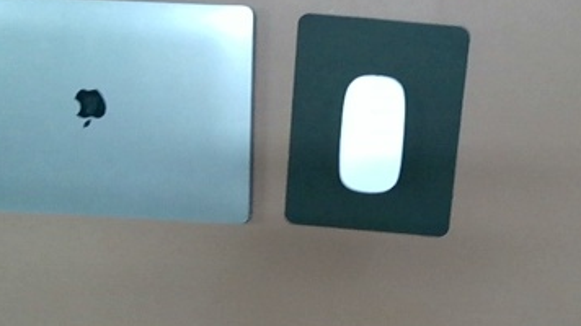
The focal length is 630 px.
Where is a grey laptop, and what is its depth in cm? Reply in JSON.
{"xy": [84, 108], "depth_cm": 60.6}
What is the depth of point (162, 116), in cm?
60.6
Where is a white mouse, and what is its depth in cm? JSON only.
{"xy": [374, 101], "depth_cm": 60.9}
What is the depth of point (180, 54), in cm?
59.7
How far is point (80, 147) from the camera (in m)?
0.61
